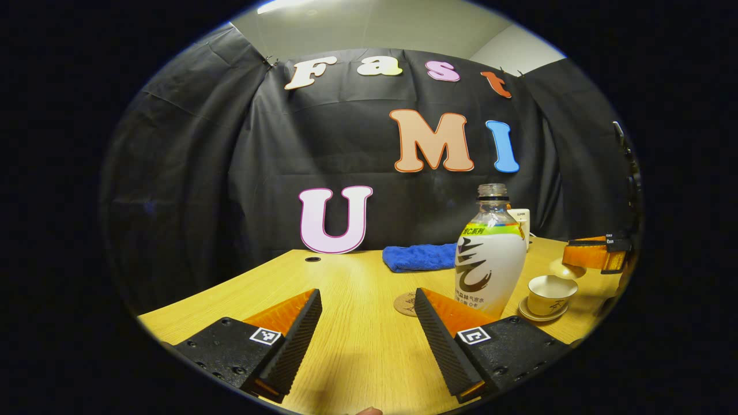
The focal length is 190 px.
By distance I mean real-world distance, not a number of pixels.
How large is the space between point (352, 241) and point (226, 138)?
0.817m

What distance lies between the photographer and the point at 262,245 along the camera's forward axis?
0.710 metres

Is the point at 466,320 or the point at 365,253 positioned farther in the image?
the point at 365,253

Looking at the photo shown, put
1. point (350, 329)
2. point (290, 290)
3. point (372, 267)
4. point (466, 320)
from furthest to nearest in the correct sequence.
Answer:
point (372, 267), point (290, 290), point (350, 329), point (466, 320)

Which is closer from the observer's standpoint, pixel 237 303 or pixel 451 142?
pixel 237 303

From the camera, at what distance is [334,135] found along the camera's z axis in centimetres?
69.1

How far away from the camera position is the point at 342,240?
705 mm

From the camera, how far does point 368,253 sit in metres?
0.704

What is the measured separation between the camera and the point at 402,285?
402mm

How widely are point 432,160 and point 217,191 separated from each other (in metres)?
0.966

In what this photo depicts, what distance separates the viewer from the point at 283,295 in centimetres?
33.4

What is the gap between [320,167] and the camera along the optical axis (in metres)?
0.718

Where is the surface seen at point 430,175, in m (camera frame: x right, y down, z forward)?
(0.254, -0.175, 0.727)

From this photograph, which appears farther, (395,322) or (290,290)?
(290,290)

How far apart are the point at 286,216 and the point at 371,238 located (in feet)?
1.204

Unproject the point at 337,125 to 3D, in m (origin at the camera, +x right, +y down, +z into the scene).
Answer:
(-0.136, -0.410, 0.685)

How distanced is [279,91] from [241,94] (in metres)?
0.226

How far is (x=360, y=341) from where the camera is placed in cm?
20.0

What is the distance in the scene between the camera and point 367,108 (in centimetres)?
68.3

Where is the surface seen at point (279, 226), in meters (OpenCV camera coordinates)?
(-0.385, 0.069, 0.719)

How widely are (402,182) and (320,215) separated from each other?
359mm

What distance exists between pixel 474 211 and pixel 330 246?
0.640 metres

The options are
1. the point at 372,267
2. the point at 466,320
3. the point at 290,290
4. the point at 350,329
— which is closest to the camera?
the point at 466,320
